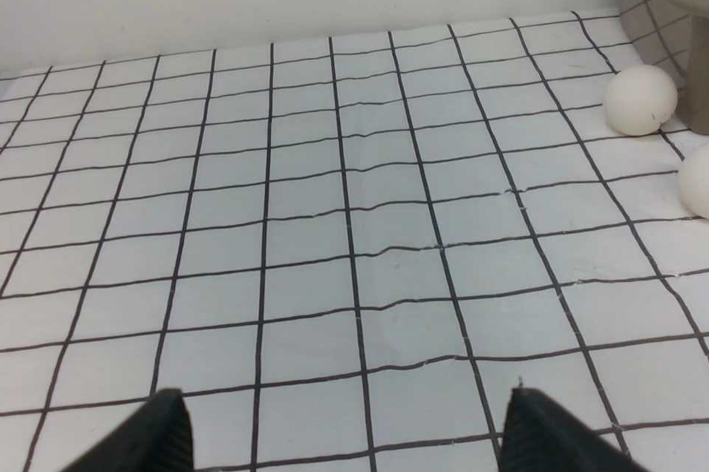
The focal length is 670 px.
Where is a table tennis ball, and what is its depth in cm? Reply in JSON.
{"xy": [642, 90], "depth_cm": 38.4}
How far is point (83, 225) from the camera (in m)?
0.40
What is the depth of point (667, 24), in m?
0.40
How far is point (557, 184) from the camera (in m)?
0.38
